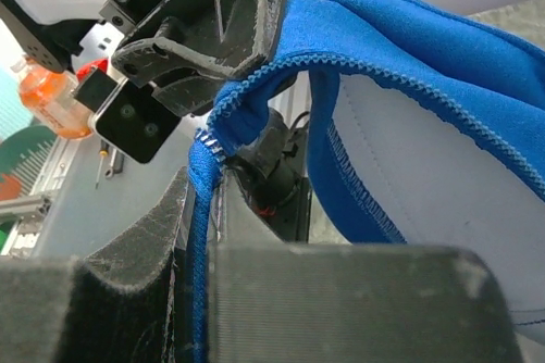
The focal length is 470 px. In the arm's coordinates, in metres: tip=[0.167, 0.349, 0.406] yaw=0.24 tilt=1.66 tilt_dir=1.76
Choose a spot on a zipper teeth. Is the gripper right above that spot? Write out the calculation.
Zipper teeth: pixel (345, 64)
Spot straight below the gripper: below the image
Offset right in the image ≈ 0.050 m
Offset up in the image ≈ 0.016 m
Image right, in the arm's axes = (cos(yaw), sin(yaw)) = (cos(0.24), sin(0.24)) = (0.971, 0.238)
Image up, in the arm's axes = (-sin(yaw), cos(yaw)) = (-0.238, 0.971)
Move = offset right × image right + offset up × image up = 0.050 × (0.971, 0.238) + 0.016 × (-0.238, 0.971) = (0.045, 0.027) m
New position = tip + move = (0.167, 0.349) + (0.045, 0.027) = (0.212, 0.376) m
Distance to move = √(0.045² + 0.027²) = 0.052 m
Lined up (within 0.02 m)? 0.052 ≥ 0.02, so no
